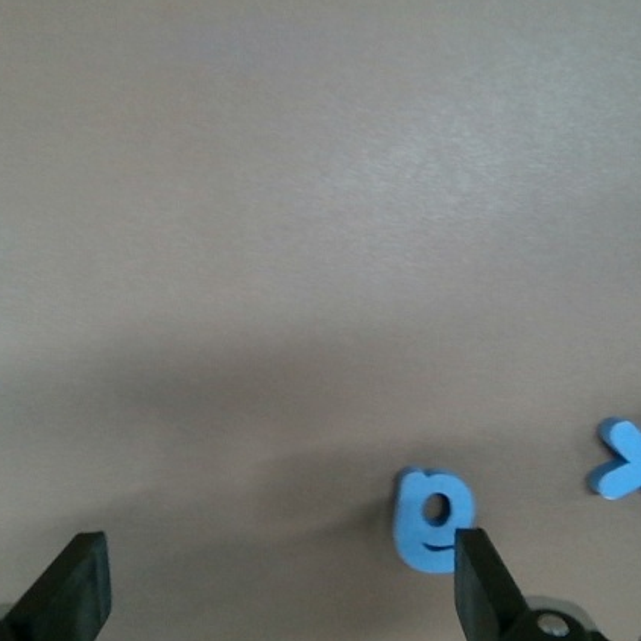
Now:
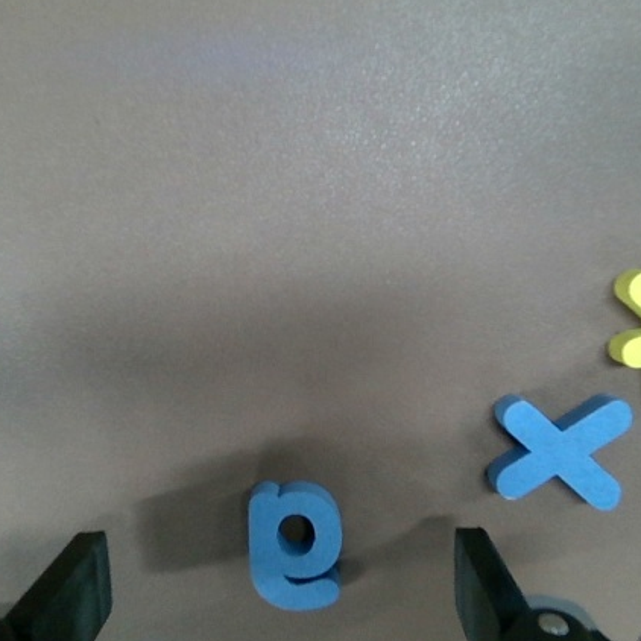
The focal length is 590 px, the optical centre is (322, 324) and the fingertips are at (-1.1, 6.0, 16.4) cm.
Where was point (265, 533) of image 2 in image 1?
[412, 506]
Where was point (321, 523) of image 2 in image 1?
[457, 502]
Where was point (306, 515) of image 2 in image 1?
[446, 495]
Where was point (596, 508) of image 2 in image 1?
out of view
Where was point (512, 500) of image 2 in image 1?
[610, 500]
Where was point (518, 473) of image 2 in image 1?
[617, 478]
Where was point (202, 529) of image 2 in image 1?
[357, 499]
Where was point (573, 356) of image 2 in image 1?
out of view
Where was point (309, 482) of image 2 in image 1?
[450, 468]
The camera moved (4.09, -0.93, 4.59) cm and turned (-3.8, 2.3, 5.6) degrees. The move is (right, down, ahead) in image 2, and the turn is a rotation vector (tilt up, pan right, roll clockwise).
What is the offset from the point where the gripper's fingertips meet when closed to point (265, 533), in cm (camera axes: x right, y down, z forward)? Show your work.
Same point in image 1: (412, 506)
Lens distortion: small
Corrected for the turn = (412, 506) rotated by (3.8, -2.3, -5.6) degrees = (402, 455)
Disparity in x = 402 - 265 = 137 px
Pixels from centre = 402 - 322 = 80 px
Depth = (focal length × move right - pixels from centre × move ahead) / disparity = (590 × 4.09 - 80 × 4.59) / 137 = (2413.1 - 367.2) / 137 = 2045.9 / 137 = 14.9 cm
Right of the camera = (x - centre x) × depth / focal length = (265 - 322) × 14.9 / 590 = -1.4 cm
Down from the camera = (y - centre y) × depth / focal length = (533 - 324) × 14.9 / 590 = 5.3 cm
From the fingertips = (right, down, depth) - fingertips = (-1.4, 5.3, 14.9) - (-1.1, 6.0, 16.4) = (-0.3, -0.7, -1.5) cm
Would the fingertips close on that exact spot? yes
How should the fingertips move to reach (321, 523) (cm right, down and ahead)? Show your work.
Same point in image 1: (457, 502)
Lens distortion: small
Corrected for the turn = (457, 502) rotated by (3.8, -2.3, -5.6) degrees = (445, 446)
Disparity in x = 445 - 321 = 124 px
Pixels from centre = 445 - 322 = 123 px
Depth = (focal length × move right - pixels from centre × move ahead) / disparity = (590 × 4.09 - 123 × 4.59) / 124 = (2413.1 - 564.57) / 124 = 1848.53 / 124 = 14.9 cm
Right of the camera = (x - centre x) × depth / focal length = (321 - 322) × 14.9 / 590 = 0.0 cm
Down from the camera = (y - centre y) × depth / focal length = (523 - 324) × 14.9 / 590 = 5.0 cm
From the fingertips = (right, down, depth) - fingertips = (0.0, 5.0, 14.9) - (-1.1, 6.0, 16.4) = (1.1, -1.0, -1.5) cm
Would the fingertips close on that exact spot? maybe
